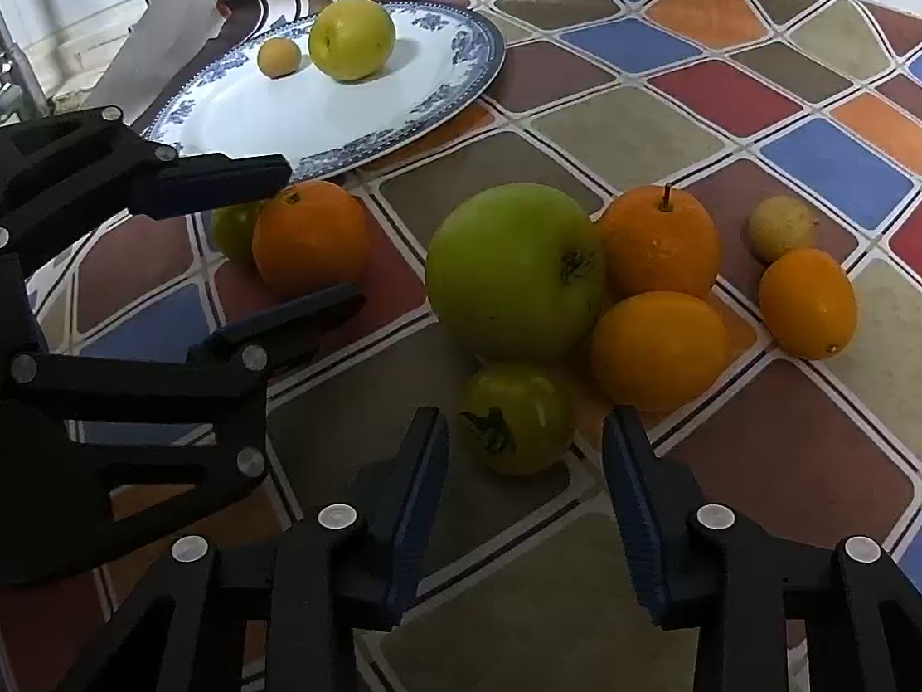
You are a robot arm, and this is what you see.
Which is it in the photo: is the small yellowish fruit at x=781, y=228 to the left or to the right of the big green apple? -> right
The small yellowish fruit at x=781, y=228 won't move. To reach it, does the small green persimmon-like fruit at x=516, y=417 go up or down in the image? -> up
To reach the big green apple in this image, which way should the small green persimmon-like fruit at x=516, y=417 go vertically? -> up
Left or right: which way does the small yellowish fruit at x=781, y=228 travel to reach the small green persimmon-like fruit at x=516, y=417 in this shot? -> left
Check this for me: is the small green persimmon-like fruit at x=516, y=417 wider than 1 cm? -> yes
